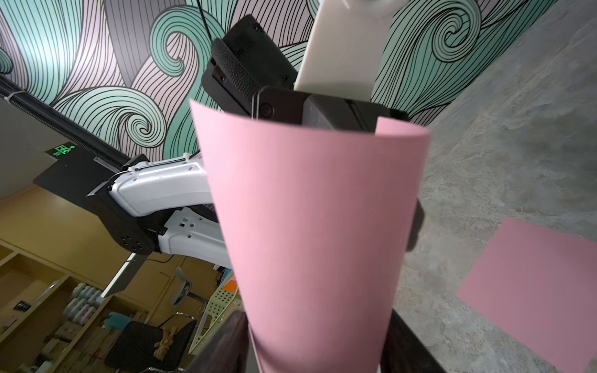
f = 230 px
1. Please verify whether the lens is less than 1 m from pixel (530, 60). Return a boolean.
True
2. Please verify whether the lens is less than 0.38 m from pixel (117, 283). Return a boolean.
False
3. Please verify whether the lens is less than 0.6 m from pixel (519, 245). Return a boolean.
True
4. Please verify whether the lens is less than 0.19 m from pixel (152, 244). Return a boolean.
False
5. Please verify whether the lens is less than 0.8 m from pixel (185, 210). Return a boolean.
True
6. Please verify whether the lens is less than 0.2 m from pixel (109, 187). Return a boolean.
False
